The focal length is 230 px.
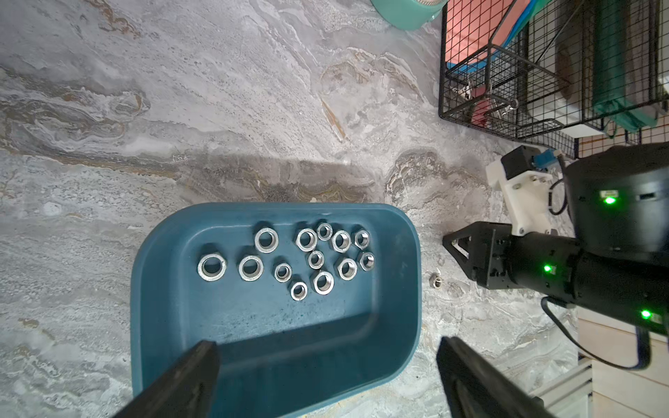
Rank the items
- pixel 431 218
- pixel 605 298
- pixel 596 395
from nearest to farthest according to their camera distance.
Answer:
pixel 605 298 → pixel 431 218 → pixel 596 395

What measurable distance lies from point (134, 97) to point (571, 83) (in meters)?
0.577

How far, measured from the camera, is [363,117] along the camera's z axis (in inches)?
11.47

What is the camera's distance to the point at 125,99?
0.654 feet

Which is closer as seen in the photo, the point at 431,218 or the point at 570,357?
the point at 431,218

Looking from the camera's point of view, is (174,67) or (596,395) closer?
(174,67)

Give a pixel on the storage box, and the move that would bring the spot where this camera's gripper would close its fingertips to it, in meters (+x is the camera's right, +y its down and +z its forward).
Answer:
(415, 307), offset (0.092, 0.042, 0.152)

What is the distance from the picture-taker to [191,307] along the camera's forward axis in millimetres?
215

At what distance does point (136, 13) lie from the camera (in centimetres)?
20.2

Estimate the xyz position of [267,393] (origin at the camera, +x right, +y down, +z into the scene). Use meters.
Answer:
(-0.053, 0.148, 0.206)

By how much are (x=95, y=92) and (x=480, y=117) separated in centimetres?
45.7

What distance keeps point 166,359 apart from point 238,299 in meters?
0.068

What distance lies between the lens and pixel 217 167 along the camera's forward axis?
0.746 ft

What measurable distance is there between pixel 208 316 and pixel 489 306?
0.419 metres

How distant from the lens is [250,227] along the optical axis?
236mm

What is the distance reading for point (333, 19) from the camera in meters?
0.276

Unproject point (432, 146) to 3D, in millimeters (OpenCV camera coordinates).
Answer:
(150, -91, 336)

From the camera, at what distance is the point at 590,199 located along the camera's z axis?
162 mm
